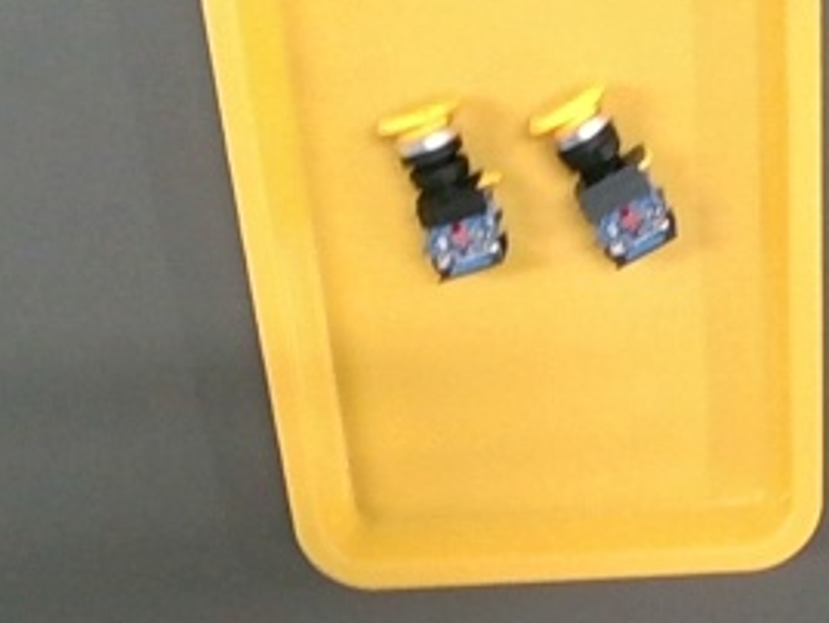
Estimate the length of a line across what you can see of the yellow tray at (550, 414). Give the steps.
Real size ≈ 26.4 cm
Edge pixels: (244, 242), (819, 208)
Apparent size = sqrt((819 - 244)^2 + (242 - 208)^2) = 576 px
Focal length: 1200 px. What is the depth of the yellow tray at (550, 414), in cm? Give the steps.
Distance from the camera = focal length * real size / apparent size = 1200 * 26.4 / 576 = 55.0 cm
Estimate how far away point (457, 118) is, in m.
0.56
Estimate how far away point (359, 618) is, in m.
0.66
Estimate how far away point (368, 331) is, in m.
0.59
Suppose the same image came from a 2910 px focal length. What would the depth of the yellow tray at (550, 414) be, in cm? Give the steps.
Distance from the camera = focal length * real size / apparent size = 2910 * 26.4 / 576 = 133.4 cm
